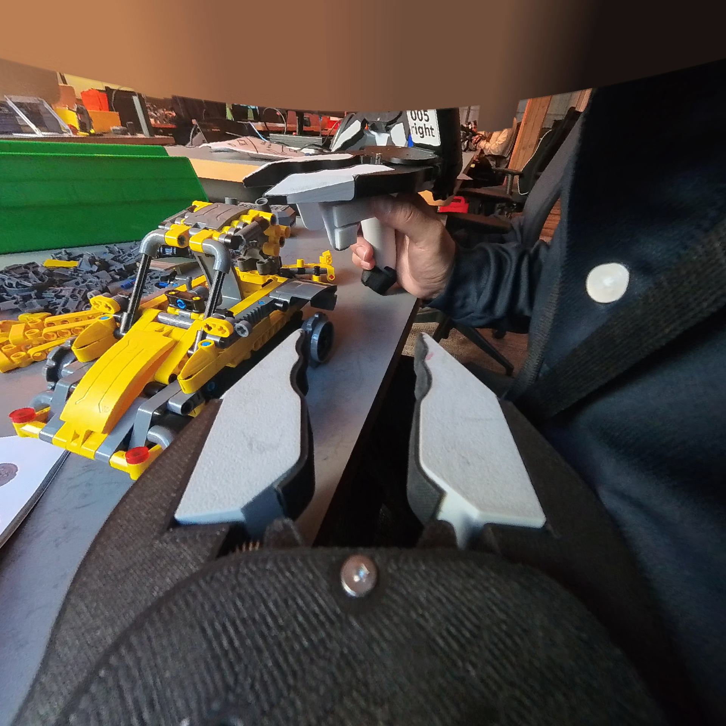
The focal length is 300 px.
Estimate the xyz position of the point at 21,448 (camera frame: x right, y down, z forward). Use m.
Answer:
(-0.176, 0.044, 0.157)

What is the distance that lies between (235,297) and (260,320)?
0.089ft

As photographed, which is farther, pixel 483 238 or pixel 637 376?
pixel 483 238

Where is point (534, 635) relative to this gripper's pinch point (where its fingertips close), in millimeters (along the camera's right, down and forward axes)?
(25, 54, -109)

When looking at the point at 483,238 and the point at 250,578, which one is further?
the point at 483,238

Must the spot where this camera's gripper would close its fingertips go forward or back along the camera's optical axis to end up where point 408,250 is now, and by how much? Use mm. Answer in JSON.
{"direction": "forward", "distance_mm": 147}

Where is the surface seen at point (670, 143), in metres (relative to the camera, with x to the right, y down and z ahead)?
(0.097, -0.069, 0.096)

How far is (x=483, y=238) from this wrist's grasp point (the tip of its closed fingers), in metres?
0.878

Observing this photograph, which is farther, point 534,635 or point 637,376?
point 637,376

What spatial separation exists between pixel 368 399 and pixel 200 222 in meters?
0.142

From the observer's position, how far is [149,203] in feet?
1.357

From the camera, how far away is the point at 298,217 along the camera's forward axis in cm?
59.8

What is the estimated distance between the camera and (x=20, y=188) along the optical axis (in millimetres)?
342

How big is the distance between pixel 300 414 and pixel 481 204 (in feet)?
3.800

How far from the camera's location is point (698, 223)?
9.4 cm

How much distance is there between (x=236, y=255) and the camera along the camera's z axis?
197 mm

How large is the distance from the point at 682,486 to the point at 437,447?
84 millimetres

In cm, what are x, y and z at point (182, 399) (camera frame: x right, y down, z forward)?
(-7.9, 1.6, 13.3)

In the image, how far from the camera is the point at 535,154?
2312 mm

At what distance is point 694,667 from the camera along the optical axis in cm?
8.8

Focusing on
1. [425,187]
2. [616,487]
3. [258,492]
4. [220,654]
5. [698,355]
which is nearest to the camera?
[220,654]

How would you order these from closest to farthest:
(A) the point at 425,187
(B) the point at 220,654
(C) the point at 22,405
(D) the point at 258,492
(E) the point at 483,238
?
(B) the point at 220,654
(D) the point at 258,492
(C) the point at 22,405
(A) the point at 425,187
(E) the point at 483,238

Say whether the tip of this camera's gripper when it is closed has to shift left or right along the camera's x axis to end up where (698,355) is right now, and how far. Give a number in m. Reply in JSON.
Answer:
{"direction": "right", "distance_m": 0.100}

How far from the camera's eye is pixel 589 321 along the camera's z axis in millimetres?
124

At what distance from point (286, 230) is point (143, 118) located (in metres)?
2.352

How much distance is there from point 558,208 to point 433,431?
1.340 metres

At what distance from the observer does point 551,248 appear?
0.584ft
